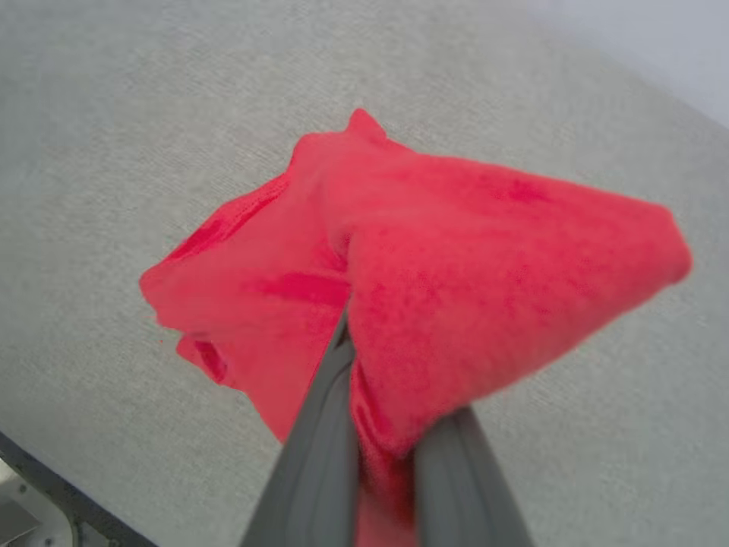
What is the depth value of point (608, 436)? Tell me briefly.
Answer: The scene depth at point (608, 436) is 22.6 centimeters.
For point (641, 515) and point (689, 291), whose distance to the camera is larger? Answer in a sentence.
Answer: Of point (641, 515) and point (689, 291), the one farther from the camera is point (689, 291).
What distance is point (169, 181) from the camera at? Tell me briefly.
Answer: Point (169, 181) sits 24.1 centimeters from the camera.
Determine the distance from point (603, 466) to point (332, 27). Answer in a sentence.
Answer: Point (332, 27) lies at a distance from point (603, 466) of about 36.2 centimeters.
